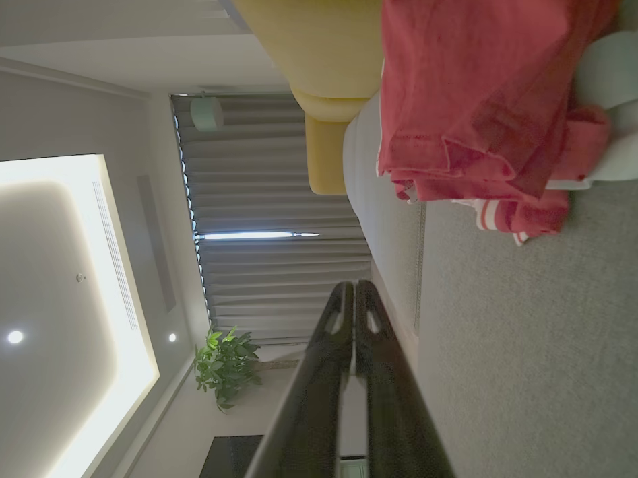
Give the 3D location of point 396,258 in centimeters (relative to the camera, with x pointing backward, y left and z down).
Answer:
(-67.5, -16.0, 4.0)

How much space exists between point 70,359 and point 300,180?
253.0cm

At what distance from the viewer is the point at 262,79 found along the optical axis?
2.81 m

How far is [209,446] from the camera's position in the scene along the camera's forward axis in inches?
111.98

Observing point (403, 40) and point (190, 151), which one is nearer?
point (403, 40)

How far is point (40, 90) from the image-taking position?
2355mm

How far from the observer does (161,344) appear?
11.954ft

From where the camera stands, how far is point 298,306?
4.17 metres

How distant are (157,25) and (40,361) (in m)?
2.02

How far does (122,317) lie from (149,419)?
1.10 metres

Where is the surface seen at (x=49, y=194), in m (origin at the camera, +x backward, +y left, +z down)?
(-2.277, 1.721, -0.283)

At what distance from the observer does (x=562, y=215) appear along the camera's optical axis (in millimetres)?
141

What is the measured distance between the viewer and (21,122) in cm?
220.7

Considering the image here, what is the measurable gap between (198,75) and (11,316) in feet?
6.46

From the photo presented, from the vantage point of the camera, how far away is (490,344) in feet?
0.69

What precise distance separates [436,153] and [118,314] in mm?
3225

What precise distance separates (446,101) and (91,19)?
83.70 inches

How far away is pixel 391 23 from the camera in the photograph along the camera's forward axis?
0.21 m

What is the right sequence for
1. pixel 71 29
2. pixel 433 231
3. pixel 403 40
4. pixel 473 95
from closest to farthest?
pixel 473 95 → pixel 403 40 → pixel 433 231 → pixel 71 29

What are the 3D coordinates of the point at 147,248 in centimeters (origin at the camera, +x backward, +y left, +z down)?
(-353.3, 173.1, 10.7)

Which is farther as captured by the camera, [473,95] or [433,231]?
[433,231]

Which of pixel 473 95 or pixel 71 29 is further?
pixel 71 29

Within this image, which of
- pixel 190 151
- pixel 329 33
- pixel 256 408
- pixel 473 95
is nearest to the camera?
pixel 473 95
